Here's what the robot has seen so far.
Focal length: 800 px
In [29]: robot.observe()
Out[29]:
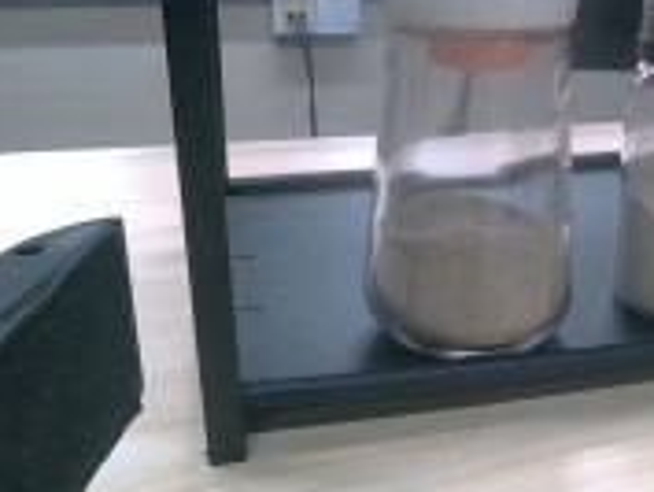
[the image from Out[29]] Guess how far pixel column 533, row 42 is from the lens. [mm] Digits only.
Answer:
244
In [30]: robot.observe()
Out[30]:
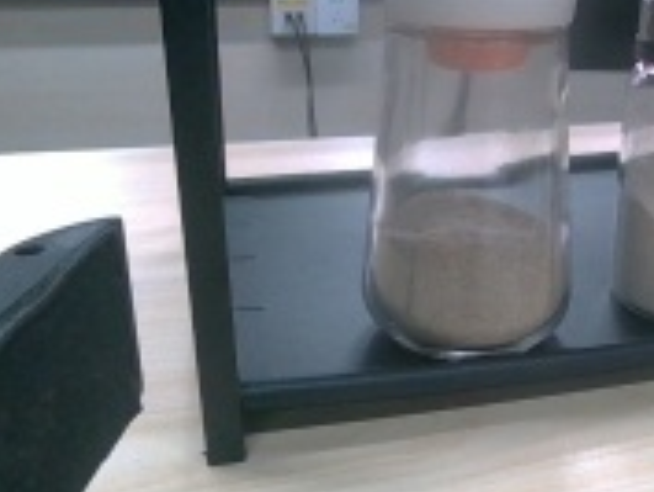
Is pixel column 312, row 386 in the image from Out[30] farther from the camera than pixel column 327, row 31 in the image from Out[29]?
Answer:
nope
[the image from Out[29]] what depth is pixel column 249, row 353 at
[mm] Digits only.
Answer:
303
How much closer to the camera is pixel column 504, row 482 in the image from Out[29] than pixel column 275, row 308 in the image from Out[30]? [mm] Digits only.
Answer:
89
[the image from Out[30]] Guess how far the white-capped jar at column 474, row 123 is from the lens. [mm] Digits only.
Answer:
250
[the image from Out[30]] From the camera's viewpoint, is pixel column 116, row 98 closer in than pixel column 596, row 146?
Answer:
nope
